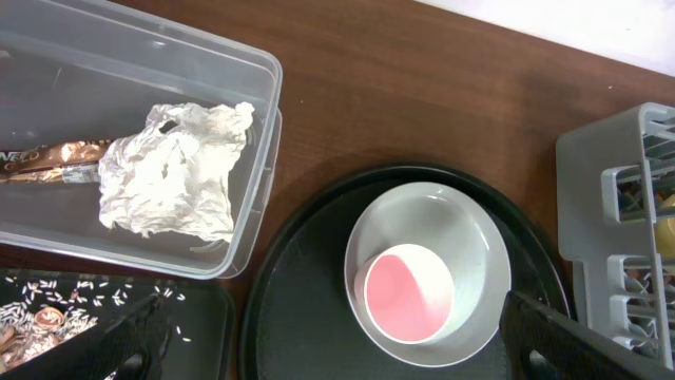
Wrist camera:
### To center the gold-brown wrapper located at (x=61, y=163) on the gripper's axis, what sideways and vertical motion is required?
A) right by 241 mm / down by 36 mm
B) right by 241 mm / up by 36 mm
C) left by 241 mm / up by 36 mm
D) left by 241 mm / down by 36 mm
D) left by 241 mm / down by 36 mm

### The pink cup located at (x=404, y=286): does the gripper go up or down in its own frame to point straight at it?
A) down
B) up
A) down

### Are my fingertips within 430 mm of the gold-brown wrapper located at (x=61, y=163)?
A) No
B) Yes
B) Yes

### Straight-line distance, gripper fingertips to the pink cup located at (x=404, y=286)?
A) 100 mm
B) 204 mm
B) 204 mm

